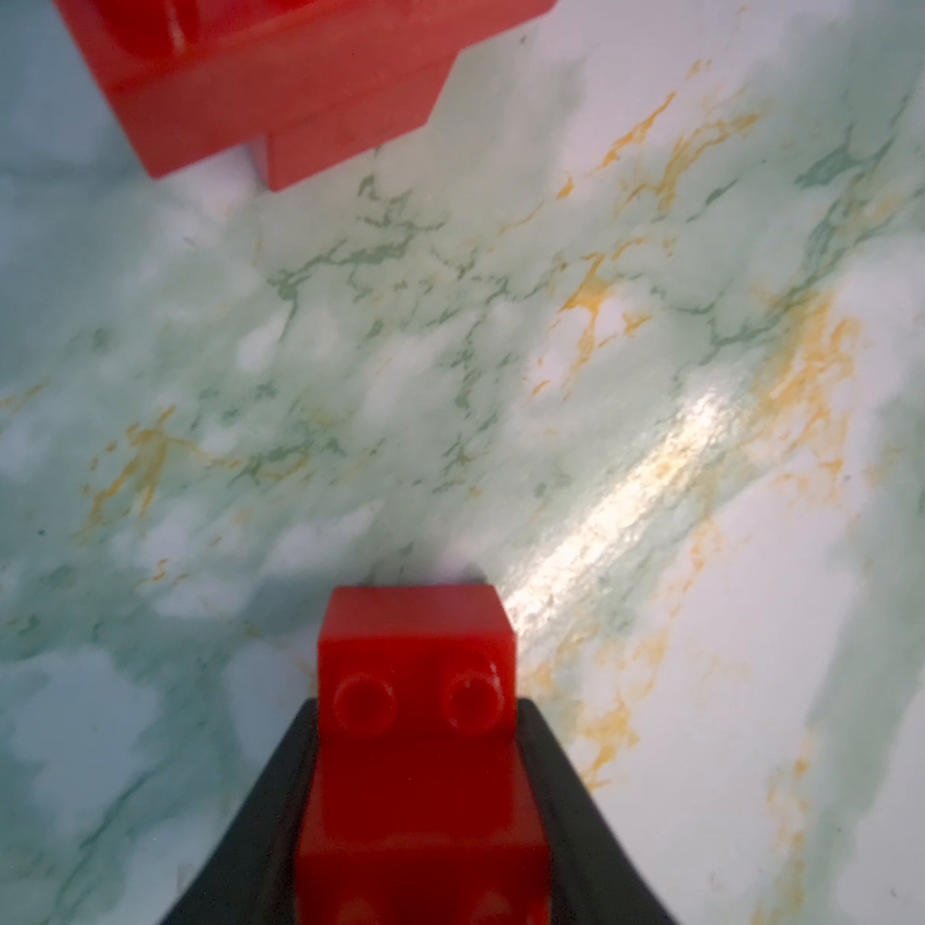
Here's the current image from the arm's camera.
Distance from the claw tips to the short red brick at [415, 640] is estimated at 1.0 in.
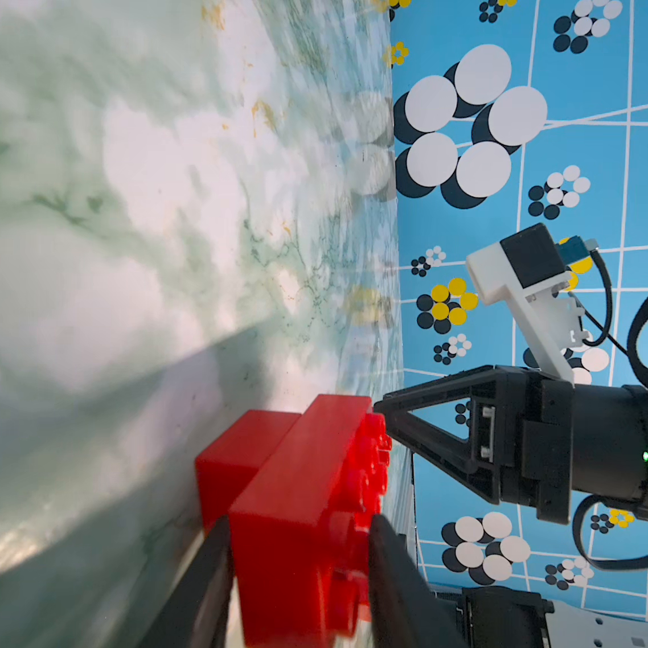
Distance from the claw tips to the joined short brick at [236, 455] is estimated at 0.9 in.
